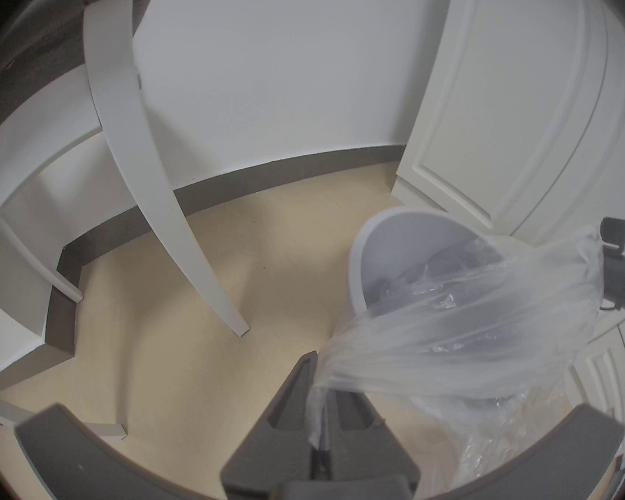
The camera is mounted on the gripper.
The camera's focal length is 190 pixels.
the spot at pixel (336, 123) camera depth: 57.2 cm
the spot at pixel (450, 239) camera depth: 21.5 cm
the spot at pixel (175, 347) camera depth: 29.1 cm
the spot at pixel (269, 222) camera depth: 52.1 cm
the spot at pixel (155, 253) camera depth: 42.0 cm
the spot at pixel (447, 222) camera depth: 21.1 cm
